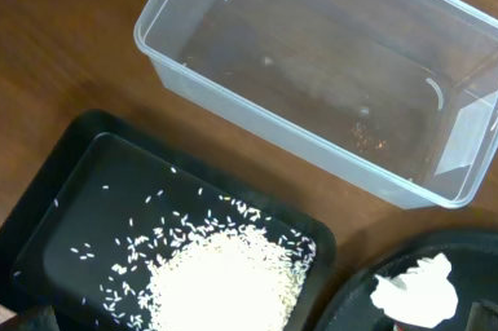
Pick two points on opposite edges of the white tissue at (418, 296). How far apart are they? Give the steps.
Actual size ≈ 6.6 cm
Opposite edges: (382, 310), (451, 284)
Size in pixels = √((451 − 382)² + (310 − 284)²) = 74 px
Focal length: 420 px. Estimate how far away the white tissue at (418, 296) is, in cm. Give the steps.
Depth = focal length × actual size ÷ size in pixels = 420 × 6.6 ÷ 74 = 37.5 cm
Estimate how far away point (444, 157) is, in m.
0.42
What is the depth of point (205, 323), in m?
0.39
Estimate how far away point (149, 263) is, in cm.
39.8
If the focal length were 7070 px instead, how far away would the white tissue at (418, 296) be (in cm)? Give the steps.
Depth = focal length × actual size ÷ size in pixels = 7070 × 6.6 ÷ 74 = 630.6 cm
